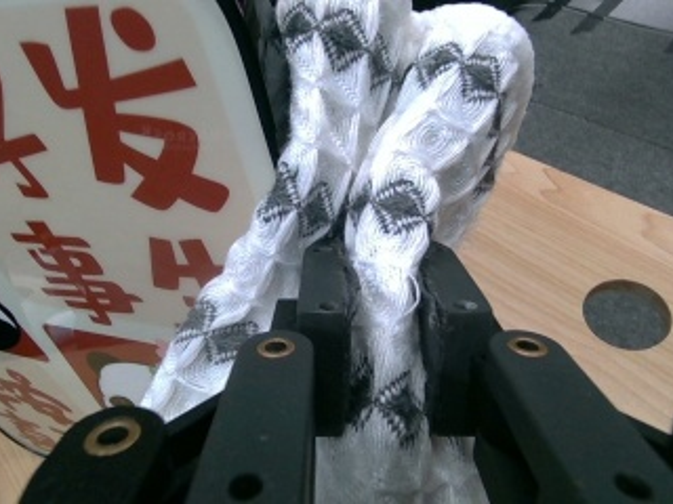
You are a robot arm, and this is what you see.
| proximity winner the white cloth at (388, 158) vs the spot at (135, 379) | white cloth at (388, 158) |
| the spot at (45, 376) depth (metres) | 0.227 |
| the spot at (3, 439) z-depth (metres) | 0.374 |
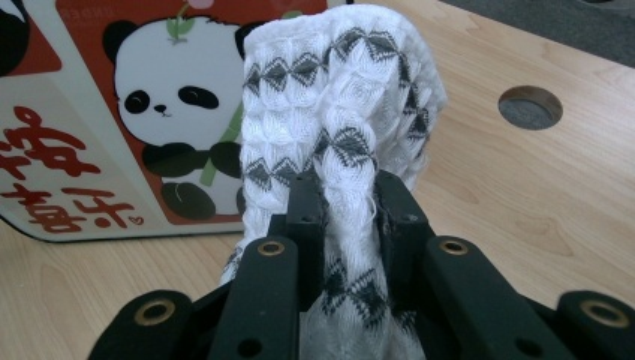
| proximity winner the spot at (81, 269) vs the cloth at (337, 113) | cloth at (337, 113) |
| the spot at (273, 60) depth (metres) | 0.118 |
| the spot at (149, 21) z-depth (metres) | 0.152 |
